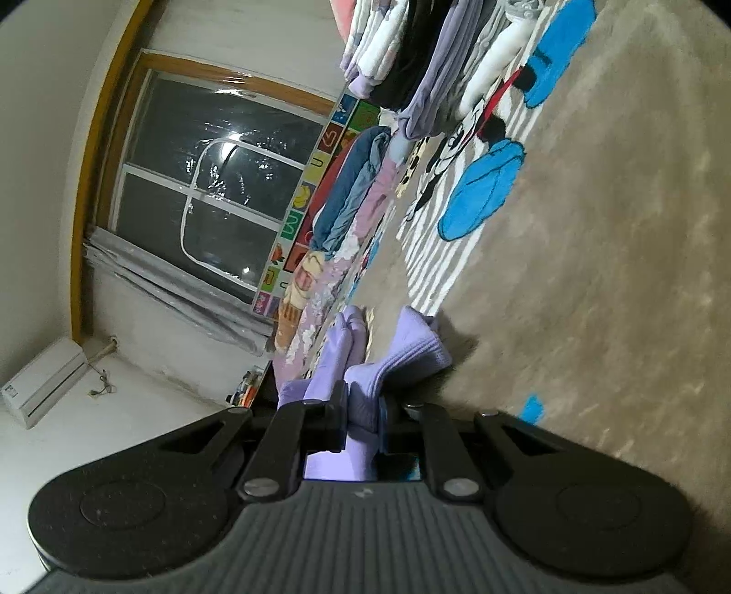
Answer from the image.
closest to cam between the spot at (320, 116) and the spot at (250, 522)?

the spot at (250, 522)

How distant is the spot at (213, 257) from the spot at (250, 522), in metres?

2.12 m

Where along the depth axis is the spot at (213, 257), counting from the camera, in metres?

1.94 m

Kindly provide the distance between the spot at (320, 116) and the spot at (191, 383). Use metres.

2.07 m

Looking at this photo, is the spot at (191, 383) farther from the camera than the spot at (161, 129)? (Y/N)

Y

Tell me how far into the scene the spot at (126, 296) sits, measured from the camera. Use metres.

2.07 m

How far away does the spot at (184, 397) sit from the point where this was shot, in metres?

2.32 m

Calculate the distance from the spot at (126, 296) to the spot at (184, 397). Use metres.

0.89 m

